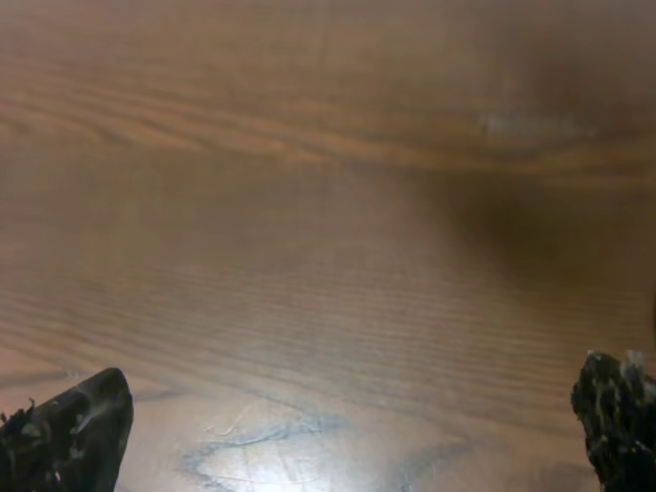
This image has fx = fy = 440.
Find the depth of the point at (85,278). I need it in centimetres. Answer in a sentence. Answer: As far as I can tell, the point at (85,278) is 34.3 centimetres from the camera.
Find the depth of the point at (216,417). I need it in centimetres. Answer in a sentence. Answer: As far as I can tell, the point at (216,417) is 30.5 centimetres from the camera.
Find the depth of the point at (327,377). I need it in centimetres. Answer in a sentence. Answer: As far as I can tell, the point at (327,377) is 30.0 centimetres from the camera.
